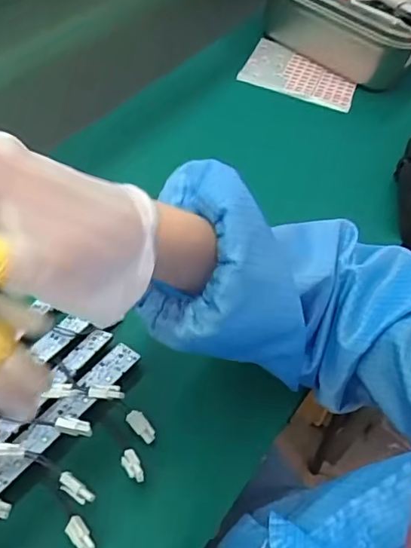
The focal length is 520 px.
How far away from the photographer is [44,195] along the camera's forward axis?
0.21 meters

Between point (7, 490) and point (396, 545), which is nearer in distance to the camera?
point (396, 545)

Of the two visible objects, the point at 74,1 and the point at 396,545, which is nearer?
the point at 396,545

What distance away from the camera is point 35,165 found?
0.21 metres

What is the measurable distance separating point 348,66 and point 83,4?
0.44 m

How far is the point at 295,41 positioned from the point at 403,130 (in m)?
0.20

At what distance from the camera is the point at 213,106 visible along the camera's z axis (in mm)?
726

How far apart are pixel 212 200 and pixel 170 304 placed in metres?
0.07

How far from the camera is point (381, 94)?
73.8 centimetres

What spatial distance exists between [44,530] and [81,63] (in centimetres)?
74.1

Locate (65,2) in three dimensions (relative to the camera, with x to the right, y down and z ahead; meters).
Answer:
(-0.227, -0.441, 0.837)

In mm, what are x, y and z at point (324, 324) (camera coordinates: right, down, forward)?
(86, 36, 380)

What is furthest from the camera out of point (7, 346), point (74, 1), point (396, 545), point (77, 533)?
point (74, 1)

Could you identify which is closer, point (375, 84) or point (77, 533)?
point (77, 533)

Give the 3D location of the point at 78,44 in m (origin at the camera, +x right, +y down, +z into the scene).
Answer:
(-0.206, -0.373, 0.837)

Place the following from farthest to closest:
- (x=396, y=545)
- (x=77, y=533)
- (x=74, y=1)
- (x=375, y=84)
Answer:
(x=74, y=1), (x=375, y=84), (x=77, y=533), (x=396, y=545)

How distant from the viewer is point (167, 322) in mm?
306

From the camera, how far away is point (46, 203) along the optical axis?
20.8 cm

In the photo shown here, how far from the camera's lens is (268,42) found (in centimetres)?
77.5

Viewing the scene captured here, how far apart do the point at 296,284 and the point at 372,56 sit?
490 millimetres

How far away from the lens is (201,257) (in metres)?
0.30

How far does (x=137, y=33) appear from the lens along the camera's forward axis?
889 mm

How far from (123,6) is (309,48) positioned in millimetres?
332
